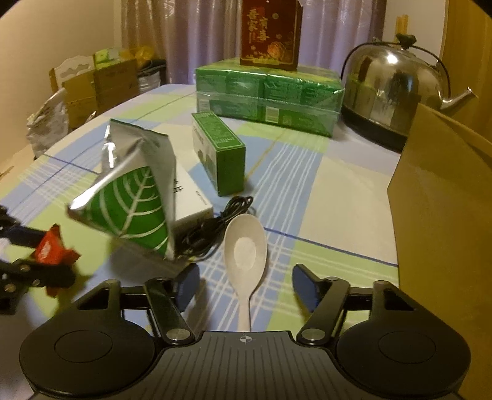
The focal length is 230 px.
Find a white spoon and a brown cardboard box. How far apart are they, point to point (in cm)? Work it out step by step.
White spoon: pixel (245, 249), depth ~ 18.3 cm
Brown cardboard box: pixel (443, 215), depth ~ 11.7 cm
Offset in the image plane ~ 14.2 cm
Depth offset = 18.3 - 11.7 = 6.6 cm
Straight-line distance = sqrt(offset in the image plane**2 + depth offset**2) = sqrt(14.2**2 + 6.6**2) = 15.7 cm
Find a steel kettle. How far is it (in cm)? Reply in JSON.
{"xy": [390, 89], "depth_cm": 31.8}
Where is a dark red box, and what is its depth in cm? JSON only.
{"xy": [271, 33], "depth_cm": 31.5}
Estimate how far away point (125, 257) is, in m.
0.176
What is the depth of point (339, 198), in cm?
24.6
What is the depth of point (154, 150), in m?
0.181
